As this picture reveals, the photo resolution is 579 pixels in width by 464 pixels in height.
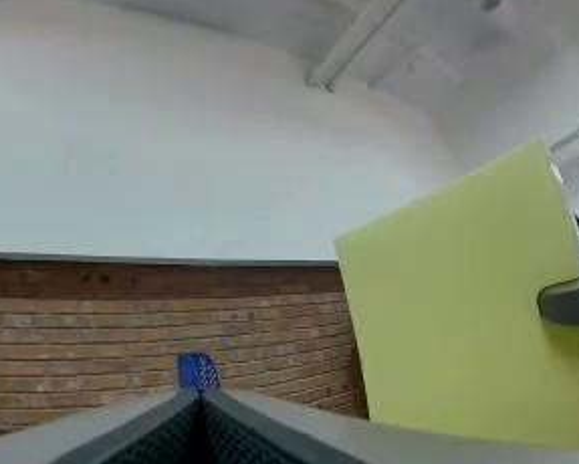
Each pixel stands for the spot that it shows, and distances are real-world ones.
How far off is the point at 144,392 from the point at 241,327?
500mm

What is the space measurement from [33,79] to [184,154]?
81.2 centimetres

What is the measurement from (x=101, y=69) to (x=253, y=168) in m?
0.926

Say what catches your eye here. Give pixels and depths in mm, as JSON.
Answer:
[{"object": "folder", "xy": [471, 319], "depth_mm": 243}]

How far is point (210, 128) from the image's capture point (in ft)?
4.811

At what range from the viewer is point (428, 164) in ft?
9.248

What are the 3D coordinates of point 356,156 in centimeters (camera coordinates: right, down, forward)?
(46.4, -51.3, 212.1)

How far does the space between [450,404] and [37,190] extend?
1258mm

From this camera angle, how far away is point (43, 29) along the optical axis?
3.608ft

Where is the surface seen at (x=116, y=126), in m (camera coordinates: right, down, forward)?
(-0.737, -0.483, 1.151)

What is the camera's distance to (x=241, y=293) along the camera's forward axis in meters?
1.376

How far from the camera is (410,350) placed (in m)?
0.273

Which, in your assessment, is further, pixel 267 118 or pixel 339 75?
pixel 339 75

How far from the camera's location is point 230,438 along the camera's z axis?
83 millimetres

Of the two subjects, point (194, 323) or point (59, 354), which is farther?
point (194, 323)

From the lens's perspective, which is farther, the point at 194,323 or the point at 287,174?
the point at 287,174

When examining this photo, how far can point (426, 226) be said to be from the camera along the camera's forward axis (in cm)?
26.5

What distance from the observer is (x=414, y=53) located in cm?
258.6
